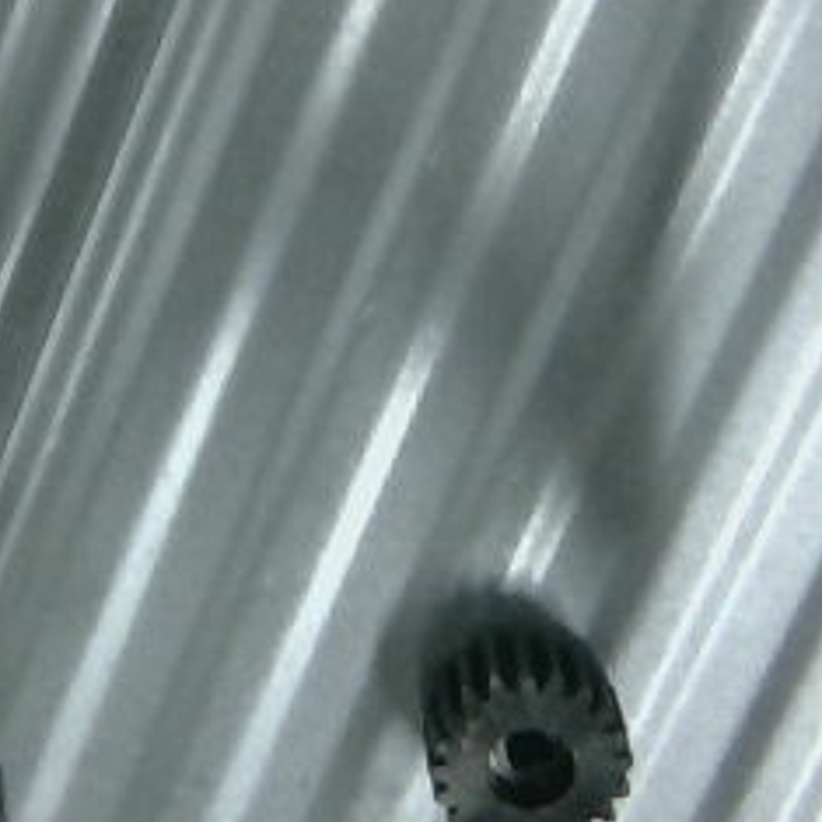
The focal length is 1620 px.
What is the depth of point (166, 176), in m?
0.17
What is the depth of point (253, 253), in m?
0.17
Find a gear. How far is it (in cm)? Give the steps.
Pixel: (529, 760)
Edges: (427, 757), (624, 724)
Apparent span = √((624 − 427)² + (757 − 724)²) = 200 px
Real span ≈ 2.1 cm
Distance = focal length × real span ÷ apparent span = 1620 × 2.1 ÷ 200 = 17.0 cm
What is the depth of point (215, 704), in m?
0.18
